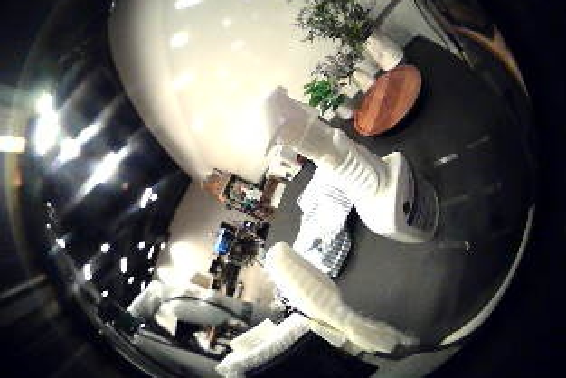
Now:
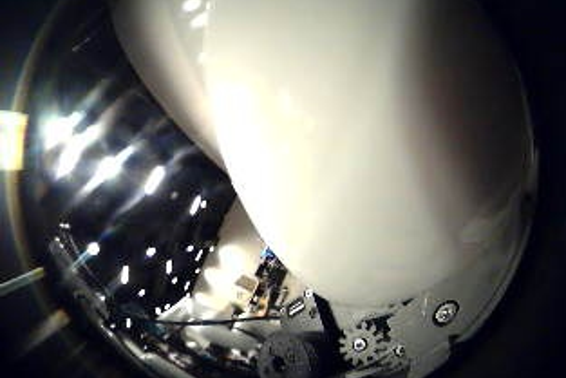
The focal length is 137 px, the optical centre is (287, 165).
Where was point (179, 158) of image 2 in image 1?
[132, 144]
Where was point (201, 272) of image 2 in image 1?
[155, 271]
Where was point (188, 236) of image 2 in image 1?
[139, 233]
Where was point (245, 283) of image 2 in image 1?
[199, 280]
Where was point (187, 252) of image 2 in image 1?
[138, 250]
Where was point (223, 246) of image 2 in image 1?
[173, 243]
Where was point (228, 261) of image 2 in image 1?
[180, 258]
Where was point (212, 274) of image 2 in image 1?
[165, 272]
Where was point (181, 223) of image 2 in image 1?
[132, 217]
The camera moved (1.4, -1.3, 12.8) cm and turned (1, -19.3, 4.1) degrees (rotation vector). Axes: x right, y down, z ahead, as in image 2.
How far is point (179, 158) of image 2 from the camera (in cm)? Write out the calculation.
In image 1: (132, 144)
Lens distortion: too large to triangulate
Depth by eye: about 304.7 cm
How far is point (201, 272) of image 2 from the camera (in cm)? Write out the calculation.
In image 1: (155, 271)
Lens distortion: too large to triangulate
Depth by eye: about 408.4 cm
